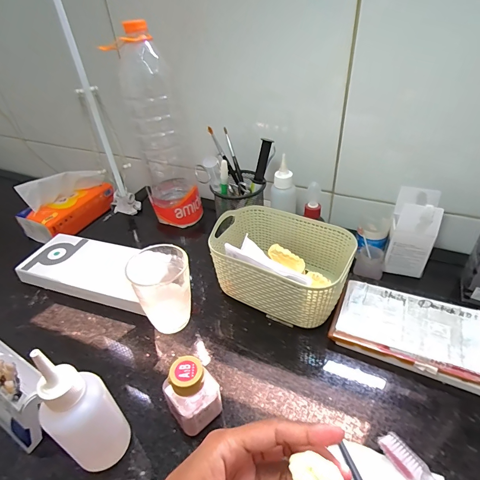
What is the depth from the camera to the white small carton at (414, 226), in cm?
45.4
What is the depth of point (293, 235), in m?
0.38
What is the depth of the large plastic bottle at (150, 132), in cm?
53.5
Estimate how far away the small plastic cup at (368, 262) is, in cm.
45.8
